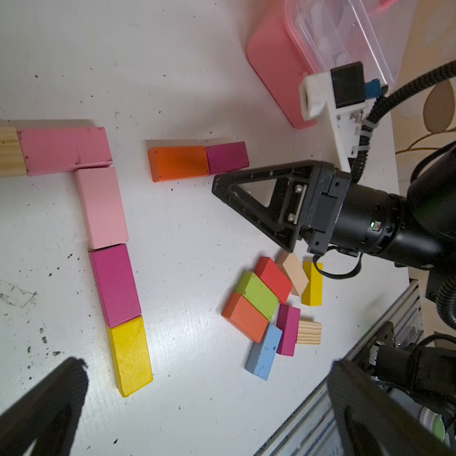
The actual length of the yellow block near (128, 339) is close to 0.057 m.
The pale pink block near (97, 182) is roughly 0.030 m across.
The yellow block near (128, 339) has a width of 0.029 m.
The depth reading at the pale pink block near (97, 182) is 0.207 m.
